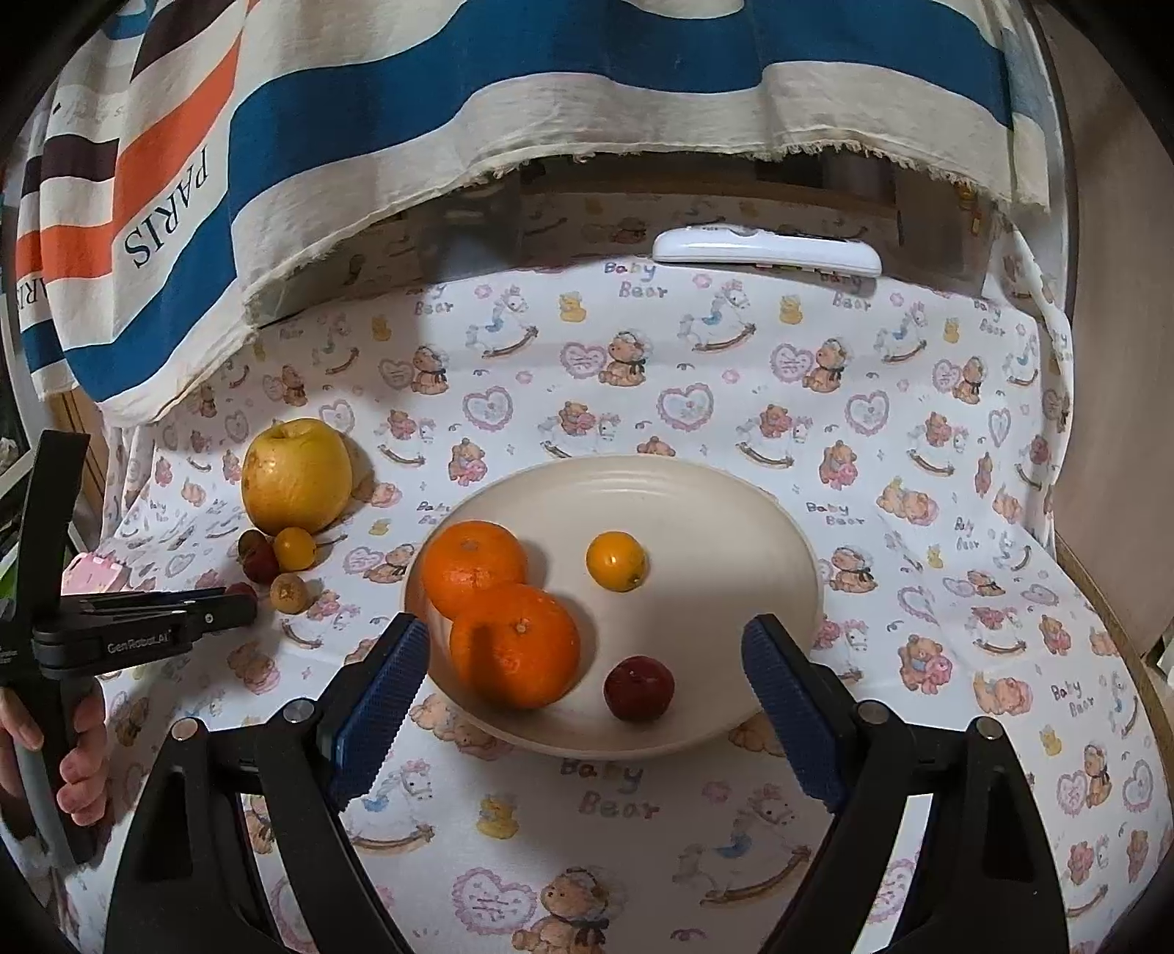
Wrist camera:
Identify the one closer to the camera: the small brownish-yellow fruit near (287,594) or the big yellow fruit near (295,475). the small brownish-yellow fruit
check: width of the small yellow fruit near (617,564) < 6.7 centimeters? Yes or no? yes
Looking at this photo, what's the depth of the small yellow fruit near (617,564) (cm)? 20.3 centimeters
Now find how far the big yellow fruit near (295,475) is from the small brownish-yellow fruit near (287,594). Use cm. 8.4 centimeters
